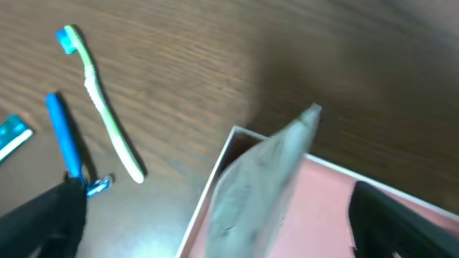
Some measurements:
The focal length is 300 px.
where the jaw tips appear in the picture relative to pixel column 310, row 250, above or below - above
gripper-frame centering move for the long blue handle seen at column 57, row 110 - left 160 millimeters / down 68 millimeters
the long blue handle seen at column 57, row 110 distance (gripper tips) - 259 millimeters
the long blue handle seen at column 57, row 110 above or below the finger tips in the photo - above
